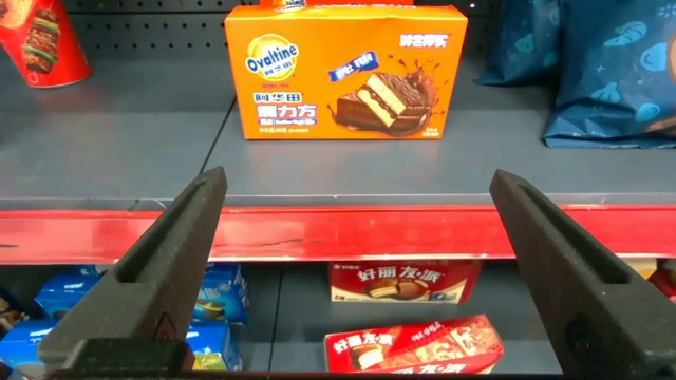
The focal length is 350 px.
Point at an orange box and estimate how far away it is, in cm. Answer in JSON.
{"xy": [345, 68], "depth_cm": 27.8}
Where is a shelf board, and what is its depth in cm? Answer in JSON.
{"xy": [501, 300], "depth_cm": 65.3}
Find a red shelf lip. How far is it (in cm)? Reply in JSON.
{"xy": [345, 232], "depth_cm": 25.2}
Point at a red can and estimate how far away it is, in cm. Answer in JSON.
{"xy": [38, 37], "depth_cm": 36.8}
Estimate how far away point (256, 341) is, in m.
0.604
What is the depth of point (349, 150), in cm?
30.5
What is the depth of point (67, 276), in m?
0.550
